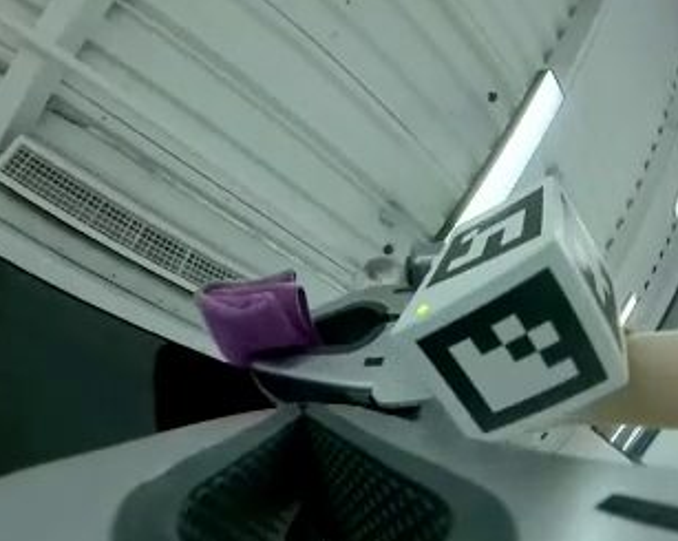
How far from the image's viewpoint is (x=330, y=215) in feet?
4.780

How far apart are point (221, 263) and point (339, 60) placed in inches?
36.83

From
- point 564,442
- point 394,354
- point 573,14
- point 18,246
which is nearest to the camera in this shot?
point 394,354

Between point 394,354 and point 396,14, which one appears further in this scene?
point 396,14

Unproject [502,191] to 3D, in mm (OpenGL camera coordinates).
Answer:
(673, 314, -1290)

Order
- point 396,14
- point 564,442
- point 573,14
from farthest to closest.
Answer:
1. point 564,442
2. point 573,14
3. point 396,14

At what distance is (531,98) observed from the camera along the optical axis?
47.33 inches

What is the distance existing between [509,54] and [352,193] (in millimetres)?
1172

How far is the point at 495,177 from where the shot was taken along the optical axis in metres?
1.250

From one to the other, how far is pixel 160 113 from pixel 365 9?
36.81 inches

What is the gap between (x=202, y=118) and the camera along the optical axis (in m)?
1.090

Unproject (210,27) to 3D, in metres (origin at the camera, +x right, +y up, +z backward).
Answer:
(-0.447, 0.885, -0.968)

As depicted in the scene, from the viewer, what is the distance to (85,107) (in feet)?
2.913

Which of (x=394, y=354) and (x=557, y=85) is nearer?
(x=394, y=354)

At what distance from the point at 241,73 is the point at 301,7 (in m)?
0.361

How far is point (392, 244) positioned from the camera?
165.1cm

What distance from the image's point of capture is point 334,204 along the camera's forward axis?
144.4cm

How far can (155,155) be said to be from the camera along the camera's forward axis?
1.065 m

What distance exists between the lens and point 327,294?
1612 mm

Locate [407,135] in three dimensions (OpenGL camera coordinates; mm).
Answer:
(325, 613, -1455)

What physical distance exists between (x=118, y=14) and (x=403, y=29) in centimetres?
115.0

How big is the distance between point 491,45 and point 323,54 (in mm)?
930

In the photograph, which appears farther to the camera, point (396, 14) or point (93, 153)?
point (396, 14)
